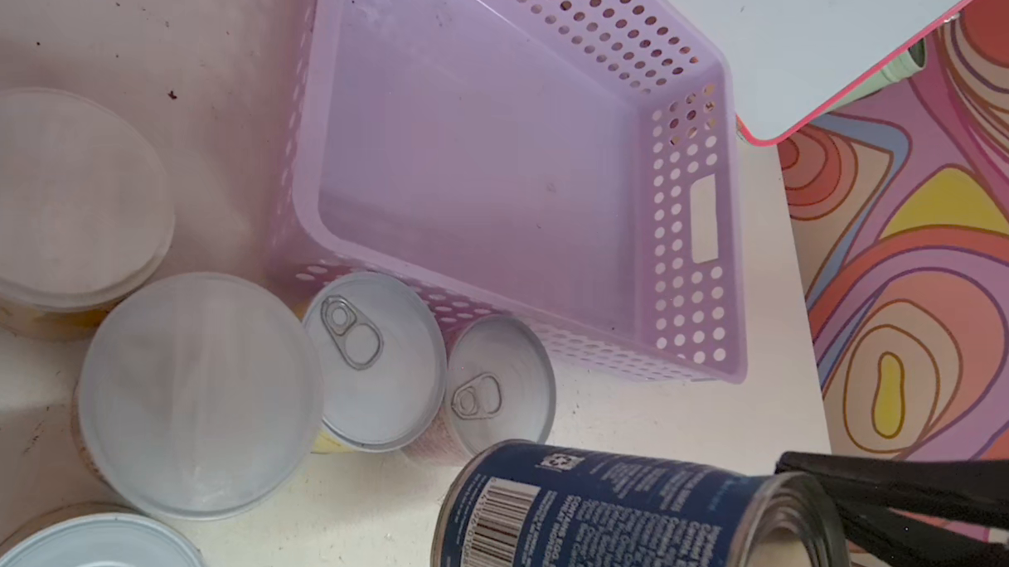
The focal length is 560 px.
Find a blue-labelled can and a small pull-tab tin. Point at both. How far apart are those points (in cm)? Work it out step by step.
Blue-labelled can: at (600, 559), depth ≈ 15.5 cm
Small pull-tab tin: at (351, 331), depth ≈ 24.2 cm
Offset across the image ≈ 10.3 cm
Depth offset = 24.2 − 15.5 = 8.7 cm
Total distance = √(offset across the image² + depth offset²) = √(10.3² + 8.7²) = 13.5 cm
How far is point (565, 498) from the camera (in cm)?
17.3
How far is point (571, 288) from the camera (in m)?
0.419
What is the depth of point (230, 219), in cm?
27.7
